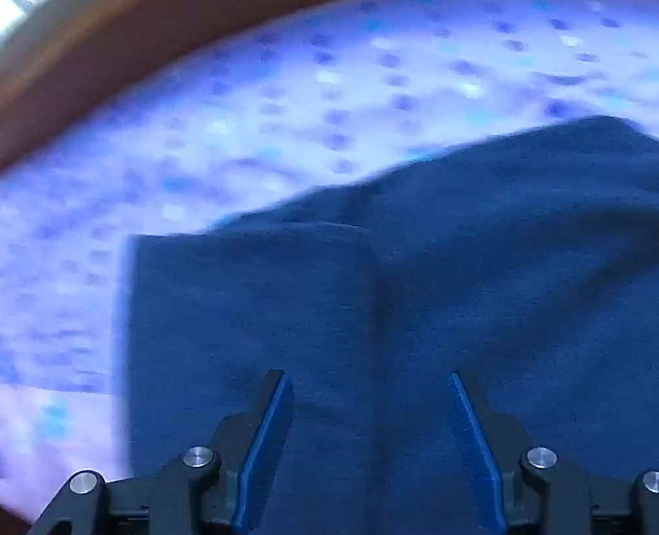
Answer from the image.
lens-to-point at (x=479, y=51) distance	234mm
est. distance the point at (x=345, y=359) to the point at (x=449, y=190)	99mm
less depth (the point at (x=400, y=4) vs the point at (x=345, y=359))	the point at (x=345, y=359)
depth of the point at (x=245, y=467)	77mm
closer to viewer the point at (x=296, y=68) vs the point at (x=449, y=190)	the point at (x=449, y=190)
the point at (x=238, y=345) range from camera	203mm
